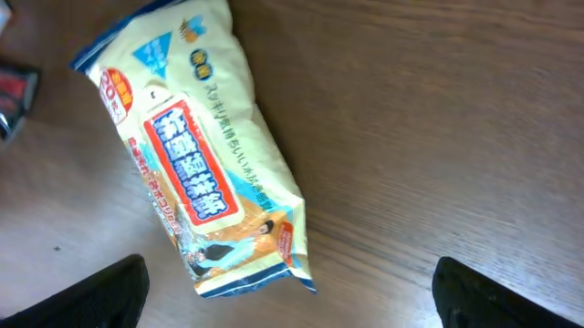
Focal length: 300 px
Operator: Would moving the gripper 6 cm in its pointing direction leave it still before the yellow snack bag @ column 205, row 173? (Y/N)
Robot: Y
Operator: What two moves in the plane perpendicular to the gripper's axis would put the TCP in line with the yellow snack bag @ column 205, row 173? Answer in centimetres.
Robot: 5.8 left; 2.1 down
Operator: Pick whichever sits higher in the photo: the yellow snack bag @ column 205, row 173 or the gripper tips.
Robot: the yellow snack bag @ column 205, row 173
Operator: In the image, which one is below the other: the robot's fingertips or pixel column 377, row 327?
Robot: pixel column 377, row 327
